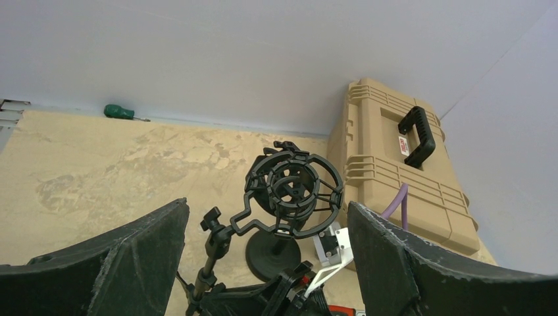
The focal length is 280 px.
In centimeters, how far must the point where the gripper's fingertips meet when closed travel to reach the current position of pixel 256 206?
47.0

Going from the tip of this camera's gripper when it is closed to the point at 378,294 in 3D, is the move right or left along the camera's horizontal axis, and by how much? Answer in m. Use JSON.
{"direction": "right", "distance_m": 0.042}

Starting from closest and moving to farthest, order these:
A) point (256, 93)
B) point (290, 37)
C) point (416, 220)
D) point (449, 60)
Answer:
1. point (416, 220)
2. point (290, 37)
3. point (256, 93)
4. point (449, 60)

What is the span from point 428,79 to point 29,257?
3.115ft

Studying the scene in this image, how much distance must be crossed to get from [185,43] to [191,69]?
60mm

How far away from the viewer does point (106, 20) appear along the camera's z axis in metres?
0.512

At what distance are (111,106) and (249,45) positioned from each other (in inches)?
13.46

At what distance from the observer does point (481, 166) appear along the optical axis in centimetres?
82.1

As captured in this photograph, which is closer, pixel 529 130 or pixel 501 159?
pixel 529 130

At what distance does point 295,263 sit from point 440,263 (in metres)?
0.497

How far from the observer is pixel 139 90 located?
636 millimetres

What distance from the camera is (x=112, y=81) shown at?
60.6 cm

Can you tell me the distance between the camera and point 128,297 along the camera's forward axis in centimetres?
8.8

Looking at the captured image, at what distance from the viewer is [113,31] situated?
1.735ft

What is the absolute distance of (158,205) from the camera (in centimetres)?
53.6

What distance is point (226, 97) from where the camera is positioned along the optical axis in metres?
0.699

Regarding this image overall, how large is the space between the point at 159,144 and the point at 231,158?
0.532 feet

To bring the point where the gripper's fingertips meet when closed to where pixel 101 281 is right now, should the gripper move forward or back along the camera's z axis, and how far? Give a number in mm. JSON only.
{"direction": "back", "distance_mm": 74}

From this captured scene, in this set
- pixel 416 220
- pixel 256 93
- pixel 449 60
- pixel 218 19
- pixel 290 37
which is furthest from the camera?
pixel 449 60

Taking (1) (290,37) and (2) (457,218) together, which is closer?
(2) (457,218)

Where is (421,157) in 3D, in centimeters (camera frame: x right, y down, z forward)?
(25.3, -0.6, 51.6)

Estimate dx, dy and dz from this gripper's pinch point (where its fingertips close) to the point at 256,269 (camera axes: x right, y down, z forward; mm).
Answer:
(-41, 172, 359)

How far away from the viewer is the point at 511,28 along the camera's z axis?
71.9 centimetres

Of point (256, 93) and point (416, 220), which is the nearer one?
point (416, 220)

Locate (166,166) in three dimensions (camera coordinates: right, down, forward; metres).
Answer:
(-0.248, 0.013, 0.596)

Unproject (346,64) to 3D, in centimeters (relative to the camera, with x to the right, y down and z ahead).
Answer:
(15.6, -23.6, 69.8)

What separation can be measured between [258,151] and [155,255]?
2.028 feet
